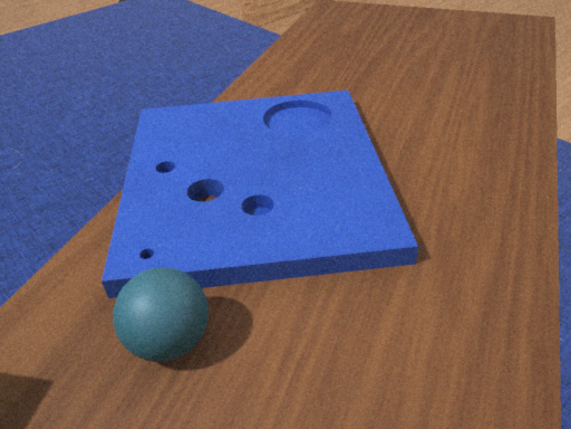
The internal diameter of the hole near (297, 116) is 1.9 inches.
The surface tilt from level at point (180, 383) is 0 degrees.
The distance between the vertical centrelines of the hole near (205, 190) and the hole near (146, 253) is 2.3 inches.
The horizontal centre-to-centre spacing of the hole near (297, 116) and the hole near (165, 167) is 4.0 inches.
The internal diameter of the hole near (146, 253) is 0.3 inches.
